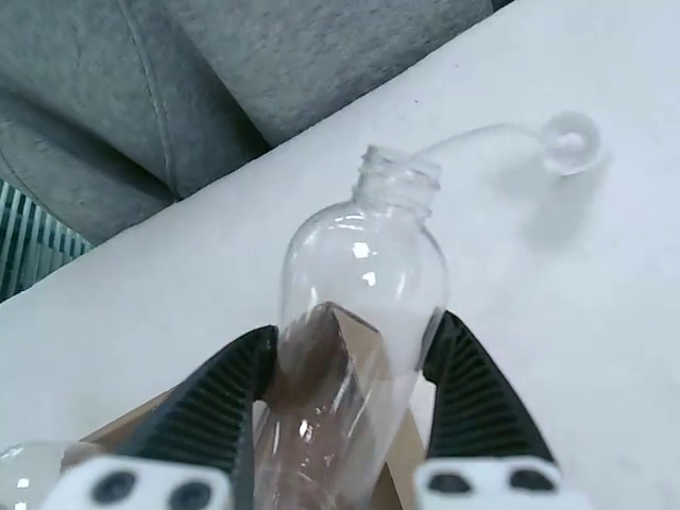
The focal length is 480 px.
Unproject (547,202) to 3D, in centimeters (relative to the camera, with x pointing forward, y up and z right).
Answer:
(22.7, 2.5, 9.4)

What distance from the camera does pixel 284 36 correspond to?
0.291 metres

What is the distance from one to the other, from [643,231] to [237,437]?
0.188 m

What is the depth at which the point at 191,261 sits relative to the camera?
12.98 inches

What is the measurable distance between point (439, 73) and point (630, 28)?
0.331ft

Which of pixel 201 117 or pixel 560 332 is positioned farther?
pixel 201 117

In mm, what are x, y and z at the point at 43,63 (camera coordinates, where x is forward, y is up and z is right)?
(299, 120, -192)

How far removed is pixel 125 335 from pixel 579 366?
283mm

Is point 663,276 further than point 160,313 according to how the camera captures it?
No

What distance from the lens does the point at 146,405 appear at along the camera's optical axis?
23.1 centimetres

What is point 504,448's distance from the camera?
86 mm

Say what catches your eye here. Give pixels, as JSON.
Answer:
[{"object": "clear bottle", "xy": [367, 256]}]

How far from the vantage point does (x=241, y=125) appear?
381mm

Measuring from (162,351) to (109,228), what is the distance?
0.143 meters

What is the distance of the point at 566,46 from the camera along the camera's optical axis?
0.256 metres

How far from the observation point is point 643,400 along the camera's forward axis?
0.179 metres

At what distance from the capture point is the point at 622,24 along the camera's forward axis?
9.63 inches

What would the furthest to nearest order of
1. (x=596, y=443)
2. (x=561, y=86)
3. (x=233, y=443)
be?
(x=561, y=86) > (x=596, y=443) > (x=233, y=443)
